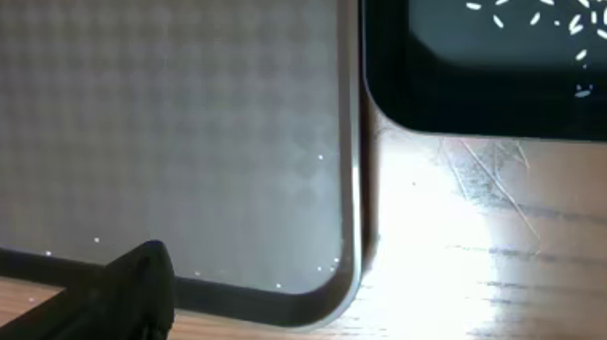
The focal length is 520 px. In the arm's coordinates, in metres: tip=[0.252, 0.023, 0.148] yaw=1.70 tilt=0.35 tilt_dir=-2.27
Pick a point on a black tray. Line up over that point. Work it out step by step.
Black tray: pixel (462, 75)
Going straight down, the gripper lands at: (455, 129)
Gap right in the image: about -0.001 m
Gap up in the image: about 0.017 m
Image right, in the arm's axes = (cos(yaw), sin(yaw)) = (cos(1.70), sin(1.70)) = (-0.129, 0.992)
Image up, in the arm's axes = (-sin(yaw), cos(yaw)) = (-0.992, -0.129)
Move = gap right * image right + gap up * image up = -0.001 * (-0.129, 0.992) + 0.017 * (-0.992, -0.129) = (-0.017, -0.003) m
New position = tip + move = (0.252, 0.023) + (-0.017, -0.003) = (0.235, 0.020) m
Length of the move = sqrt((-0.017)^2 + (-0.003)^2) = 0.017 m
Lined up before moving (within 0.02 m)? 0.017 < 0.02, so yes
